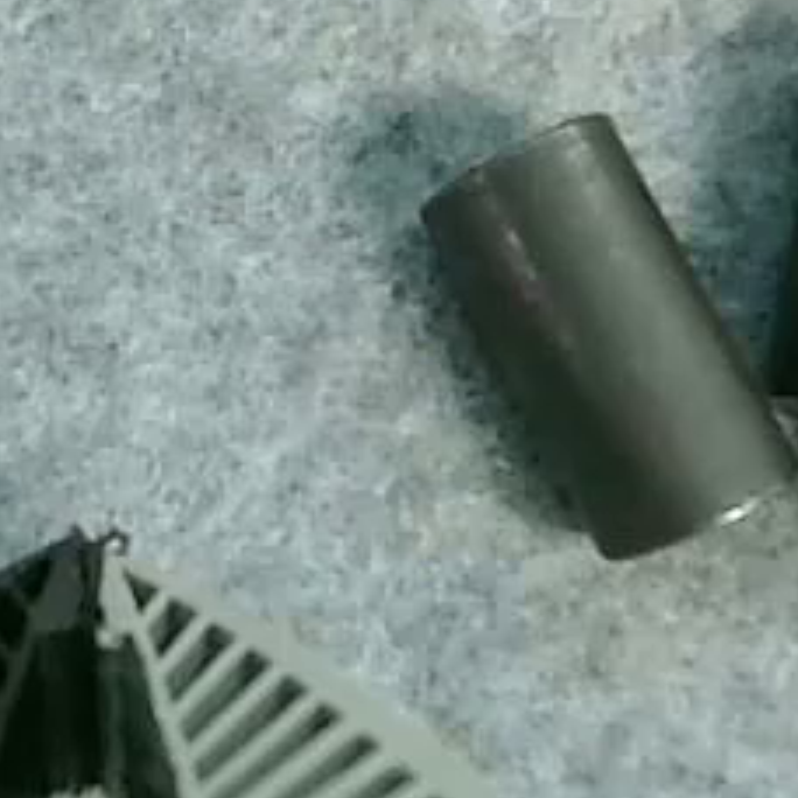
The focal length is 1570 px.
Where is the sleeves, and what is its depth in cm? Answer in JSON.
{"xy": [607, 334], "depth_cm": 12.5}
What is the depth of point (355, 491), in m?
0.139
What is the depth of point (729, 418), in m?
0.125
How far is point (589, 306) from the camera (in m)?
0.126
